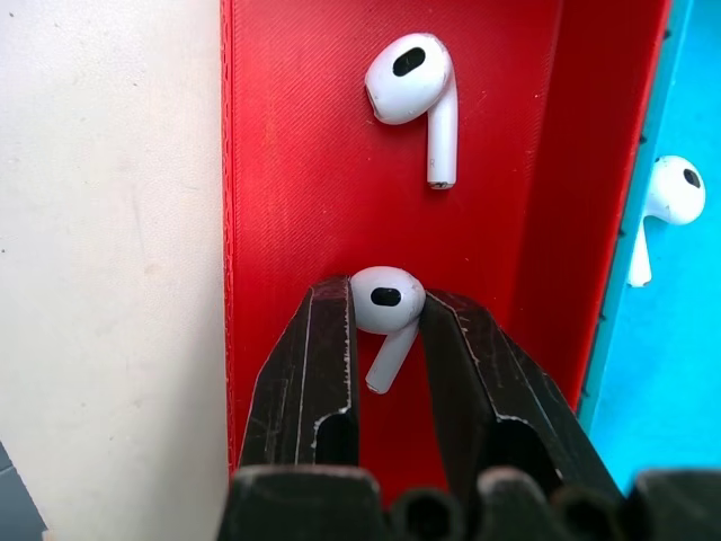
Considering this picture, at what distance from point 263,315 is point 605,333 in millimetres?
73

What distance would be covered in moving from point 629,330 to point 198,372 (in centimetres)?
11.3

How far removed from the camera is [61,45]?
9.0cm

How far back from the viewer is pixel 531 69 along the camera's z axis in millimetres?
97

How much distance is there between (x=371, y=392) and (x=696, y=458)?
105mm

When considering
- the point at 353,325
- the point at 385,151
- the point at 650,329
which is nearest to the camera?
the point at 353,325

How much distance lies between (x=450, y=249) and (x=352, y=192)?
2.7 cm

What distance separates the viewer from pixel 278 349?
7.0 cm

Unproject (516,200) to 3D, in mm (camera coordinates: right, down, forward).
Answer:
(38, -16, 105)

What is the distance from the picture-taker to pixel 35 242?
0.099m

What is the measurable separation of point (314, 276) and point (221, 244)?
0.90 inches

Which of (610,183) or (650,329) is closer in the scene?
(610,183)

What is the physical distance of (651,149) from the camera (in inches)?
2.94

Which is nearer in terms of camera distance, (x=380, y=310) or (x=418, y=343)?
(x=380, y=310)

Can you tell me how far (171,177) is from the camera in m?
0.098

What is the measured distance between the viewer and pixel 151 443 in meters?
0.115

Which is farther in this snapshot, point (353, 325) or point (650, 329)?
point (650, 329)

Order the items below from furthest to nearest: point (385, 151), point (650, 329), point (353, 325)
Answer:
point (650, 329) → point (385, 151) → point (353, 325)

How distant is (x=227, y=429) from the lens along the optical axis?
0.114 meters

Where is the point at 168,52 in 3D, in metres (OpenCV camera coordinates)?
(-0.039, -0.045, 0.092)

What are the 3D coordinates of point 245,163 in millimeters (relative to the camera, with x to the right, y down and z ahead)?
(-24, -23, 96)

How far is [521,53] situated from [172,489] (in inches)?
5.46

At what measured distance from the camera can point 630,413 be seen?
0.126 m
